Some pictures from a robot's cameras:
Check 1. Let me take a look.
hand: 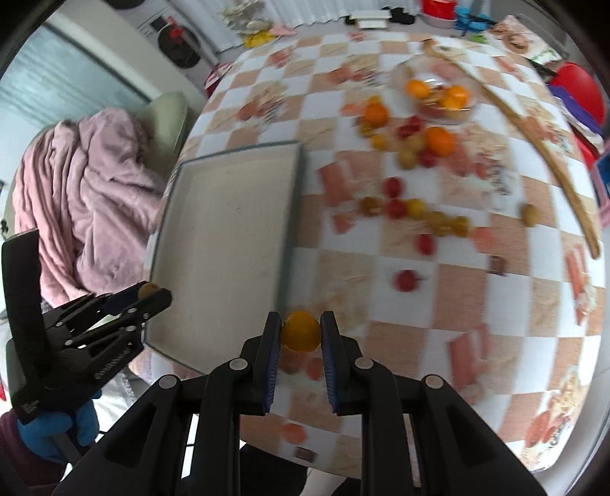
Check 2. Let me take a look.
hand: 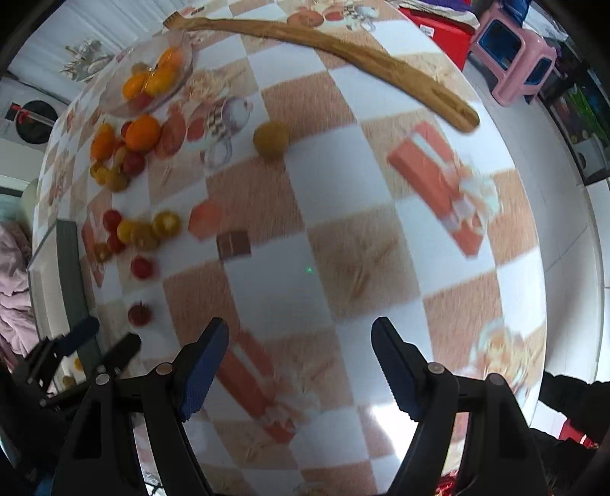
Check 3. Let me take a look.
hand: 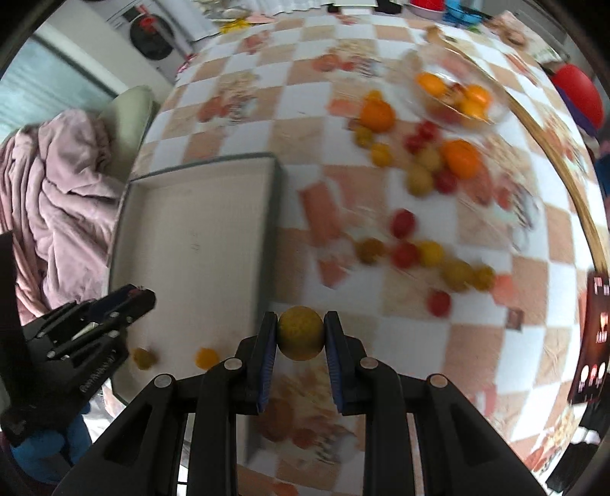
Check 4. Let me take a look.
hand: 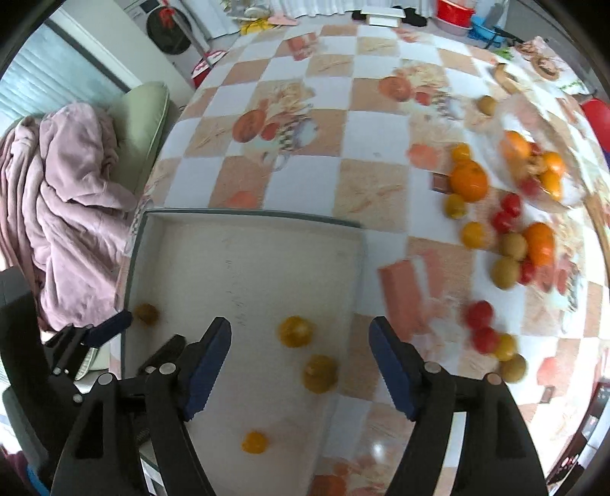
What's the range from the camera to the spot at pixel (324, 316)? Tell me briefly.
6.8 in, roughly.

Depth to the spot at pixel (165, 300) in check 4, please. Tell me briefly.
Depth: 8.2 in.

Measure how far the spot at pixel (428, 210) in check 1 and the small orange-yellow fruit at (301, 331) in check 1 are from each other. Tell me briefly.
Estimated: 7.8 in.

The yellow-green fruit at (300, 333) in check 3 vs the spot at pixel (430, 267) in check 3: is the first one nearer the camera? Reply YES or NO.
YES

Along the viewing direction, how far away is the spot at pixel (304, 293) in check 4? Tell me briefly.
That's 7.0 in.

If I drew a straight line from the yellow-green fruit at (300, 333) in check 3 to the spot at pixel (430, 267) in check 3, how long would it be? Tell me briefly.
approx 4.8 in

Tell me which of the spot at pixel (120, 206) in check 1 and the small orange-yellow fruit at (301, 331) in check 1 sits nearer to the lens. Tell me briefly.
The small orange-yellow fruit at (301, 331) in check 1 is in front.

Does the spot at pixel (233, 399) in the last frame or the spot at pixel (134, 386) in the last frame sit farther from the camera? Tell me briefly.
I think the spot at pixel (233, 399) in the last frame.

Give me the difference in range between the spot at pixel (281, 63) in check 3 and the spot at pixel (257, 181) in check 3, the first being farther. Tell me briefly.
The spot at pixel (281, 63) in check 3 is farther by 1.3 in.

